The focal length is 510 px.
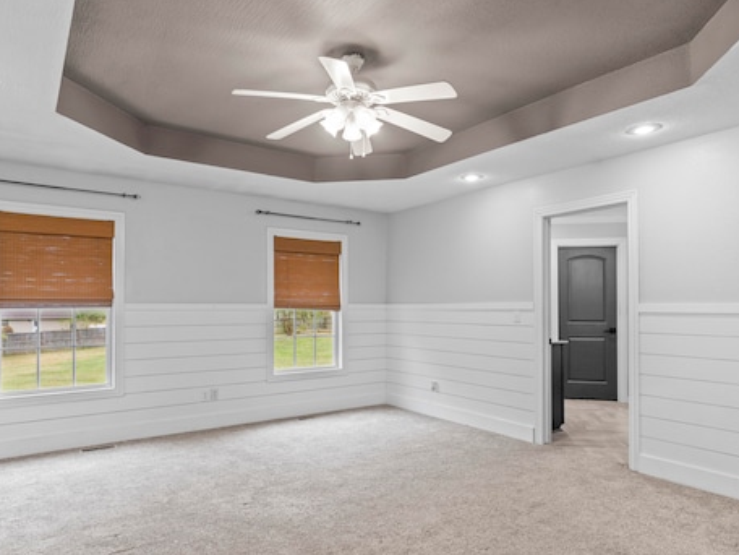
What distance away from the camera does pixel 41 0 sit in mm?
1981

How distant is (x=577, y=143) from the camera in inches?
144

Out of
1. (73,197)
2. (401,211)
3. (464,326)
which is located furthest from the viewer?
(401,211)

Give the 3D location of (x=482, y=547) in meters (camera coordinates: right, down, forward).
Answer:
(0.56, 1.34, 2.47)

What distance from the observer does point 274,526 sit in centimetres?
272

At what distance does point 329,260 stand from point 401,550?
3.79 meters

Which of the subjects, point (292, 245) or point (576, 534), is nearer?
point (576, 534)

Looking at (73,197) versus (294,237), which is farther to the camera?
(294,237)

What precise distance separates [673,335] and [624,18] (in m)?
2.15

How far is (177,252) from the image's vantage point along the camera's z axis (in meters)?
4.86

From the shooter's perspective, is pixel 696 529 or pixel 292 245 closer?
pixel 696 529

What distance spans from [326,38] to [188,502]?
277cm

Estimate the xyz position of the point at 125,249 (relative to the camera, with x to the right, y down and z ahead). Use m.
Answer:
(-2.18, -0.25, 4.59)

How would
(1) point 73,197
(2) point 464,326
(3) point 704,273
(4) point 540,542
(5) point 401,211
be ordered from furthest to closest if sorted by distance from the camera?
(5) point 401,211
(2) point 464,326
(1) point 73,197
(3) point 704,273
(4) point 540,542

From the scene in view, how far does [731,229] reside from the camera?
3.28 metres

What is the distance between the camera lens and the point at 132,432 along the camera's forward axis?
450 cm

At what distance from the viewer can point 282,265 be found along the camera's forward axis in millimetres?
5515

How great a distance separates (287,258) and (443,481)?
9.84 ft

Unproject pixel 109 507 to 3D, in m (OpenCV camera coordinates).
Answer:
(-1.55, 1.37, 3.00)

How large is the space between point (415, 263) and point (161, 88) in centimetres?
332

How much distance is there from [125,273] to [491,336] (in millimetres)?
3434

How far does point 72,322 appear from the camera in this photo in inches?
174

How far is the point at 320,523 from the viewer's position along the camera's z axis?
2.76 m
